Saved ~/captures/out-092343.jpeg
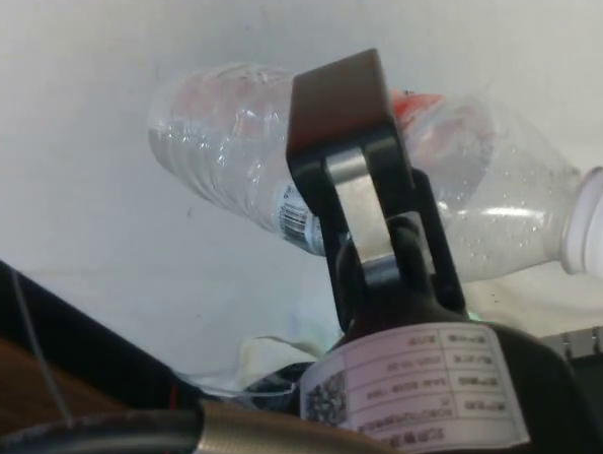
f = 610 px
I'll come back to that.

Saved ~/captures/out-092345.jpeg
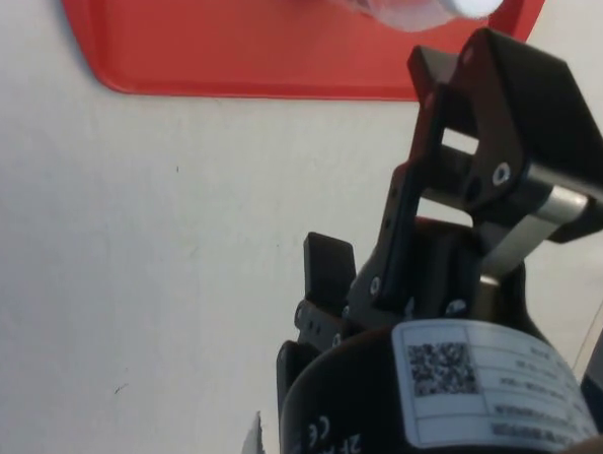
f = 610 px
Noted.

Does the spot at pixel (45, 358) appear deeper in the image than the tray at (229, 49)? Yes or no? Yes
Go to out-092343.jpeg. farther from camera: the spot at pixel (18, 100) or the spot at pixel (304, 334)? spot at pixel (304, 334)
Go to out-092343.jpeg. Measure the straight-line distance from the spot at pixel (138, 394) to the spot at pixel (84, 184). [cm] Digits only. 66.2
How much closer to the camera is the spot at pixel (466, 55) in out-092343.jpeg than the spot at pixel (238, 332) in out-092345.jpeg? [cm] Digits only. 16.5
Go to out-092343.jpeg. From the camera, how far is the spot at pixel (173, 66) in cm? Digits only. 47.3
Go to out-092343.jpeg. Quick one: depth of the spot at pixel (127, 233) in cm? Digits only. 63.5
